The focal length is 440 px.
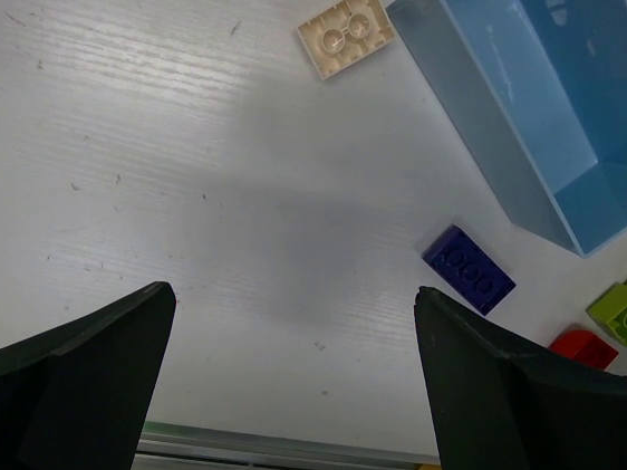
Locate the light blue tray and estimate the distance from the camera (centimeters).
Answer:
[474,117], 24.4 centimeters

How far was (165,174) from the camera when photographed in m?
0.264

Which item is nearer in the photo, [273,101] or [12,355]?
[12,355]

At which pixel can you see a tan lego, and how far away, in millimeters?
(347, 32), 237 millimeters

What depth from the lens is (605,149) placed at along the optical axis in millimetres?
281

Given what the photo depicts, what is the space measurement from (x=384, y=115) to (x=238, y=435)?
252mm

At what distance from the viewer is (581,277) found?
324mm

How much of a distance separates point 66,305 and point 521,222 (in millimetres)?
300

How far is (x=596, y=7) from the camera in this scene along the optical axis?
0.219 meters

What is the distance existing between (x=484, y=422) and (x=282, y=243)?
0.682 ft

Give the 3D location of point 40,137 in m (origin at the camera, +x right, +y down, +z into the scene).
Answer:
(-0.157, -0.056, 0.249)

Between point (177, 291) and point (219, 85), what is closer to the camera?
point (219, 85)

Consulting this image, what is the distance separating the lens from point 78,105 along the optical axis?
0.247 m

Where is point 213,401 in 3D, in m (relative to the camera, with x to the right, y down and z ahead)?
(-0.072, 0.121, 0.313)

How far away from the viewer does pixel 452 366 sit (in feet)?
0.355

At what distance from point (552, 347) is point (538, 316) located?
1.15 inches

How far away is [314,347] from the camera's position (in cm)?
31.1

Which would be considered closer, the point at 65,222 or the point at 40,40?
the point at 40,40

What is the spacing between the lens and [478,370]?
0.301 feet
